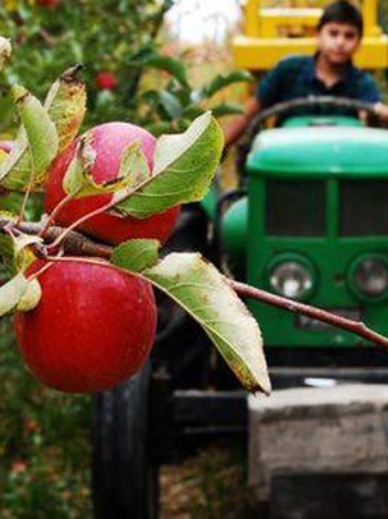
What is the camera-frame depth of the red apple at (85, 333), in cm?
78.9
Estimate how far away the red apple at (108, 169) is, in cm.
79.7
